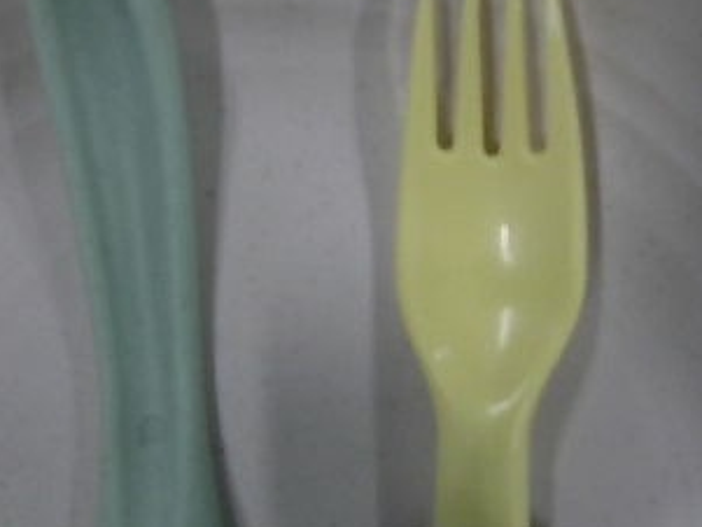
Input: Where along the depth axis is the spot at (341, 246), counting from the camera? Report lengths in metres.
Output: 0.149 m
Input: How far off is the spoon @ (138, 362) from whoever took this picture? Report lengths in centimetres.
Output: 14.9 cm
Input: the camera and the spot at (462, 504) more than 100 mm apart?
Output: Yes
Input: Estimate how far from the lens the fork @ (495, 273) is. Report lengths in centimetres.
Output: 14.4 cm
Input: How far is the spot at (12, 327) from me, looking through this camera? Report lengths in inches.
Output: 6.0 in
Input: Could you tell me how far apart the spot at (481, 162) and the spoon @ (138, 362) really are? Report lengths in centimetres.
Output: 5.4 cm
